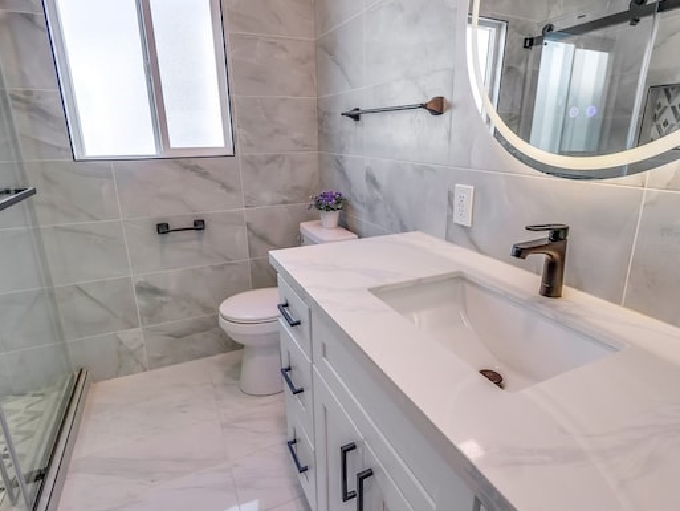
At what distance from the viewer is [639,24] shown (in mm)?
704

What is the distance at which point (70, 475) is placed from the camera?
1552 millimetres

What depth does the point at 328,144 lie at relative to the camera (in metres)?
2.10

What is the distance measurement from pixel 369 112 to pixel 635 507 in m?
1.48

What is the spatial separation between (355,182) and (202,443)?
133 centimetres

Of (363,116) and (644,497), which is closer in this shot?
(644,497)

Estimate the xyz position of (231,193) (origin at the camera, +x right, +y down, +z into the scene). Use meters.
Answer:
(-0.58, -0.33, 2.10)

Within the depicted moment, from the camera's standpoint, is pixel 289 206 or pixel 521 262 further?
pixel 289 206

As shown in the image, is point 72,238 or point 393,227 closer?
point 393,227

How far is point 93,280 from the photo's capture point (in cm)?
198

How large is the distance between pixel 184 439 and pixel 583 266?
5.46ft

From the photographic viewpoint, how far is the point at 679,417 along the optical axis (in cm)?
48

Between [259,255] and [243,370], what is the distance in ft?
2.10

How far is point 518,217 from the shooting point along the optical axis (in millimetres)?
1000

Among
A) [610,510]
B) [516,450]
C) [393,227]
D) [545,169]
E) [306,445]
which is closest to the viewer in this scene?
[610,510]

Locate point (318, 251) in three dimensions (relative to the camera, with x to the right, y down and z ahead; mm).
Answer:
(-63, -13, 1208)

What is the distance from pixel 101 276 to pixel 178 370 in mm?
638

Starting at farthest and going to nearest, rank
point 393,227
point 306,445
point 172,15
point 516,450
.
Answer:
point 172,15
point 393,227
point 306,445
point 516,450

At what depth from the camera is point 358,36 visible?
1.65m

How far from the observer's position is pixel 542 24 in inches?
35.8

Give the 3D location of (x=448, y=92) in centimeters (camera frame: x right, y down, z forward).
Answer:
(34, -51, 119)

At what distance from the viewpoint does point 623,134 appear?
746mm

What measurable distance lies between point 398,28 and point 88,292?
1.87m
